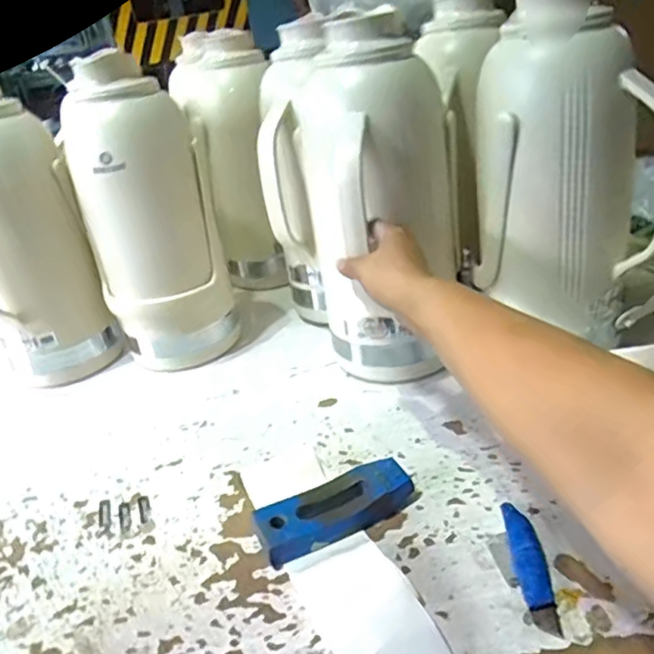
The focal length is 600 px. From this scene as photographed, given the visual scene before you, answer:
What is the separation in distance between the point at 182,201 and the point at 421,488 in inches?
17.15

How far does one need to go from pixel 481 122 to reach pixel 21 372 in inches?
27.14

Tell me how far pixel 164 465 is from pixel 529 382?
16.39 inches

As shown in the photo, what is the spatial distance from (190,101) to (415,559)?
0.75 m

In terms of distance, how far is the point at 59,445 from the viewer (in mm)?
681

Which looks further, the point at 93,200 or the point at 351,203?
the point at 93,200

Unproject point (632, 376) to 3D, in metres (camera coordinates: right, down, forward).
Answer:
(0.155, 0.025, 0.304)

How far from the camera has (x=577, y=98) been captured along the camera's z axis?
528 millimetres

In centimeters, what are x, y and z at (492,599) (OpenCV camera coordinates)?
(12.0, 19.8, 43.4)

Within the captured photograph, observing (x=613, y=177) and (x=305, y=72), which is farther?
(x=305, y=72)

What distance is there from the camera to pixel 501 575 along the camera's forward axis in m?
0.45

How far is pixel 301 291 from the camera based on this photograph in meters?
0.84

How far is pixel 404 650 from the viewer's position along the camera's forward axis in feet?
1.28

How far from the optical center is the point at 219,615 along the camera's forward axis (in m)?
0.45

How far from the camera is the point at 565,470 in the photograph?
0.31m

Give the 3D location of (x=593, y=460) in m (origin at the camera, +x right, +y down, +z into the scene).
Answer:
(0.130, 0.065, 0.292)

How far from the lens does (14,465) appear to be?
25.82 inches

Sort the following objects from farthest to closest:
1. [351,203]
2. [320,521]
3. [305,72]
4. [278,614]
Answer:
[305,72] → [351,203] → [320,521] → [278,614]

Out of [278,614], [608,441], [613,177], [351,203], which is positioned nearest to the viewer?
[608,441]

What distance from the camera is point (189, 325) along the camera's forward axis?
2.599 feet

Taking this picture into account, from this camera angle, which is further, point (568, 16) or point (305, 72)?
point (305, 72)

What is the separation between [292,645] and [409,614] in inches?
3.38

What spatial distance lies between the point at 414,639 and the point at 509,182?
41.7 cm
